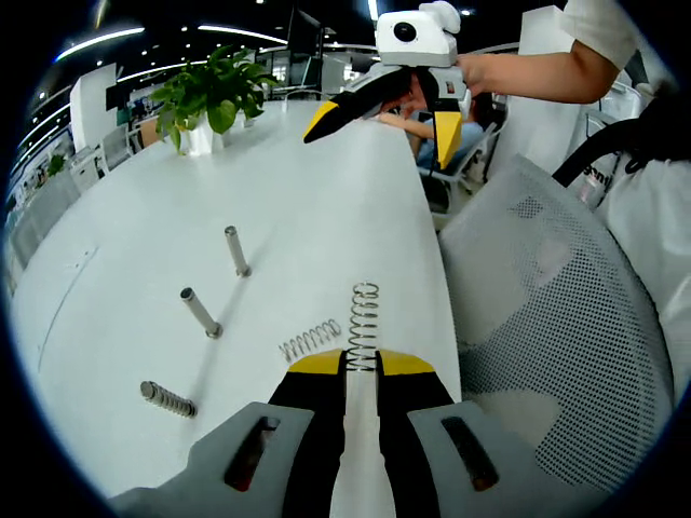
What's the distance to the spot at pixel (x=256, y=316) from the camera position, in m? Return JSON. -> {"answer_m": 0.192}
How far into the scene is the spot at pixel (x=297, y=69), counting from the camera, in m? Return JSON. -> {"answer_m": 4.435}
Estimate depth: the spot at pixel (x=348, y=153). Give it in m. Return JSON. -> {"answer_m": 0.525}
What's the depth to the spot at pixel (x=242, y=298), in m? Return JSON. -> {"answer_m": 0.204}
